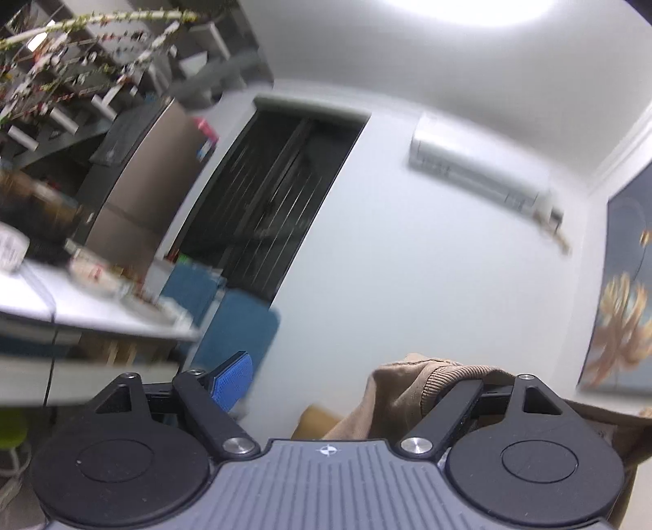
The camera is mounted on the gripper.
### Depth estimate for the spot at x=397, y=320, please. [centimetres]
148.5

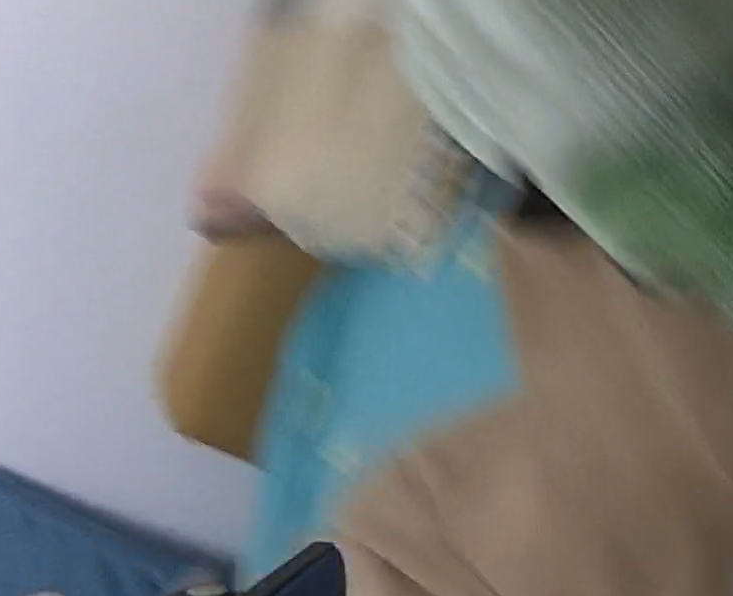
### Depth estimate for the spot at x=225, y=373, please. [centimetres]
99.3

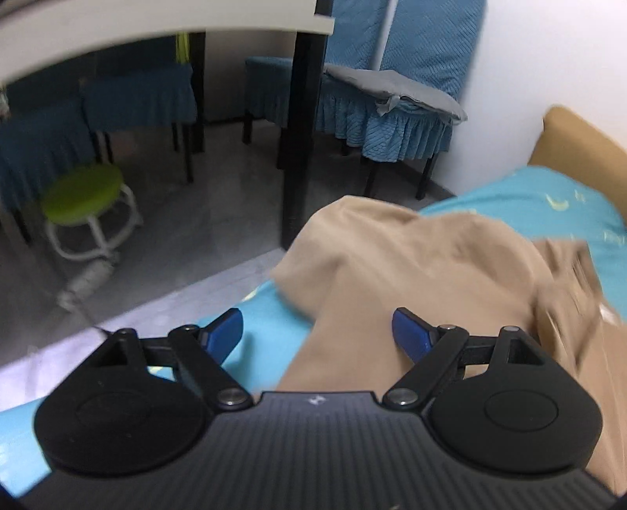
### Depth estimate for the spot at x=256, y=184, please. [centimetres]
104.1

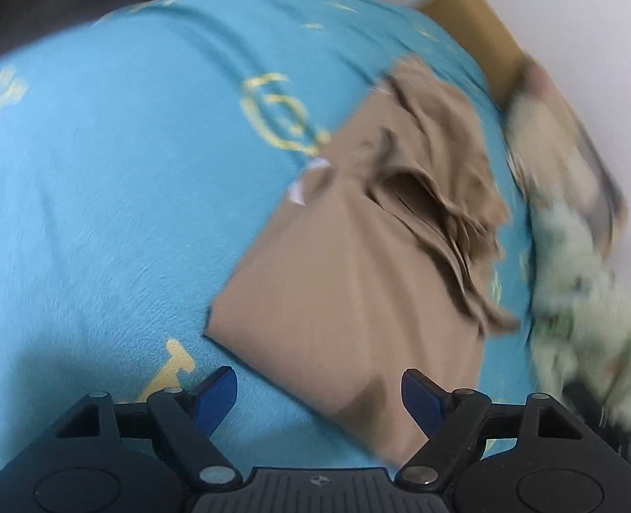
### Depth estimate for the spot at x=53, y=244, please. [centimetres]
12.2

